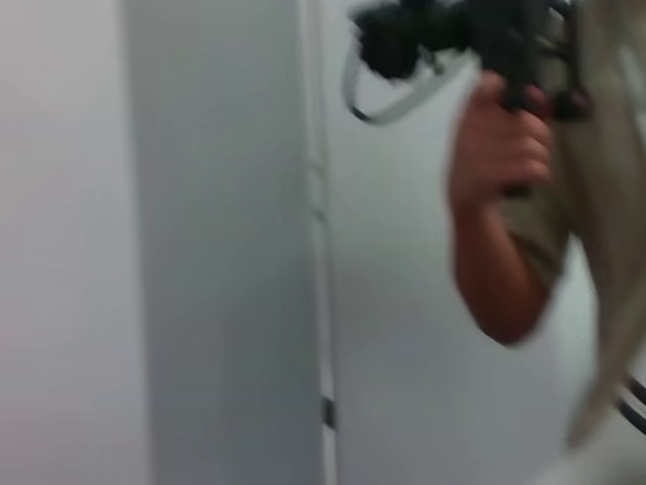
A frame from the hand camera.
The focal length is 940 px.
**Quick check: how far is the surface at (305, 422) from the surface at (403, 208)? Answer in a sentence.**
The straight-line distance between the surface at (305, 422) and the surface at (403, 208) is 33 cm.

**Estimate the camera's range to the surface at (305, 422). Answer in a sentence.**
The depth of the surface at (305, 422) is 131 cm.

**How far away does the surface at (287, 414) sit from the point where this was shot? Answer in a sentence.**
In this image, the depth of the surface at (287, 414) is roughly 131 cm.

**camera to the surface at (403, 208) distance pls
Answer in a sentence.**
The range from the camera to the surface at (403, 208) is 133 cm.

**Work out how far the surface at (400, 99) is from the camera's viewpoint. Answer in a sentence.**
In camera coordinates, the surface at (400, 99) has a depth of 132 cm.

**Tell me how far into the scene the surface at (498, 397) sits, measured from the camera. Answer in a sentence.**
The surface at (498, 397) has a depth from the camera of 139 cm.

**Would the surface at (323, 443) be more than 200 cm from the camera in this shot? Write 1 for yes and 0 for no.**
0

